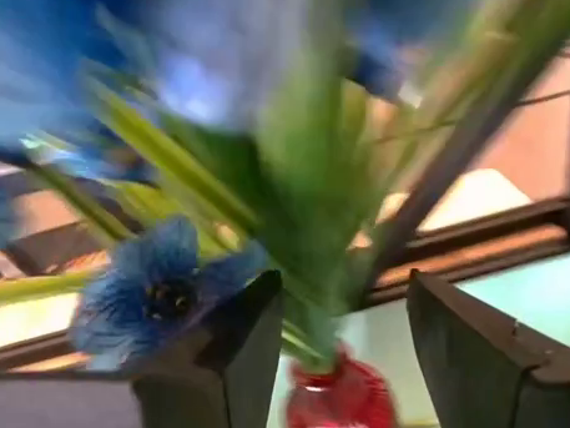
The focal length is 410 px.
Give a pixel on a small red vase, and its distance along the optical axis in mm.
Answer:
(336, 401), 177 mm

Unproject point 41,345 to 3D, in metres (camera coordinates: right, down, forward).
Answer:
(-0.253, 0.137, 0.433)

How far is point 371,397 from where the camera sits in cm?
18.5

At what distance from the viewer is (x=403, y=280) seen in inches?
13.89

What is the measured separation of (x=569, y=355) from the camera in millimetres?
60

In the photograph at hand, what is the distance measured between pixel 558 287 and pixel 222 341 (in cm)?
33.0

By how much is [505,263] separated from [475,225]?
0.231ft

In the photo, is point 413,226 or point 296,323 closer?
point 296,323

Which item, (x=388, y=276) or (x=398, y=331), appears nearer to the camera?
(x=398, y=331)

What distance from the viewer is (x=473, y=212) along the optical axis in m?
0.417

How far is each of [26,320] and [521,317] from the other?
531 mm

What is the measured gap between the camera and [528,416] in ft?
0.170

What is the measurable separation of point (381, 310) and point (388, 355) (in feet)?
0.138

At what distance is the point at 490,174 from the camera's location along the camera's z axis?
1.551 feet

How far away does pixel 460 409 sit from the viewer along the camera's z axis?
70 mm

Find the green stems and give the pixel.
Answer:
[306,300]

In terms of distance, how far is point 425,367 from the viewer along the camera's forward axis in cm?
8.7

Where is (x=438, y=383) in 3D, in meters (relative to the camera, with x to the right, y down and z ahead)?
(0.031, 0.035, 0.080)

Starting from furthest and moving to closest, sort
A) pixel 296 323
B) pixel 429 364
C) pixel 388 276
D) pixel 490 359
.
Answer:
pixel 388 276
pixel 296 323
pixel 429 364
pixel 490 359
